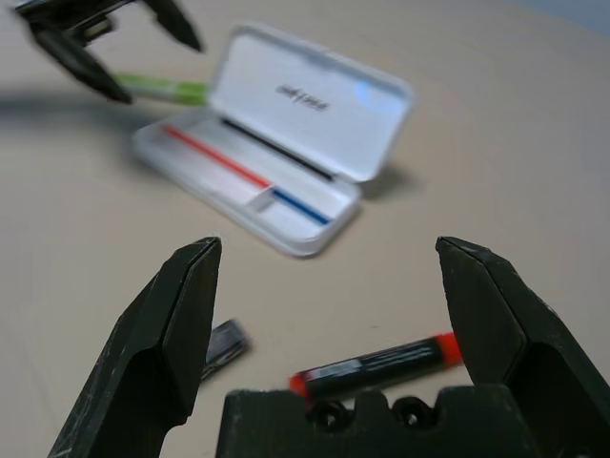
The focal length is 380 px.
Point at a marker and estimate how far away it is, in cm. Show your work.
Position in the image: (407, 362)
Edges: (370, 354), (378, 384)
Apparent span = √((378 − 370)² + (384 − 354)²) = 31 px
True span ≈ 1.6 cm
Distance = focal length × true span / apparent span = 380 × 1.6 / 31 = 19.6 cm
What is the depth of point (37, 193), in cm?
27.8
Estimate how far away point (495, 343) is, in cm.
8.5
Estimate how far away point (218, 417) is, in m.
0.188
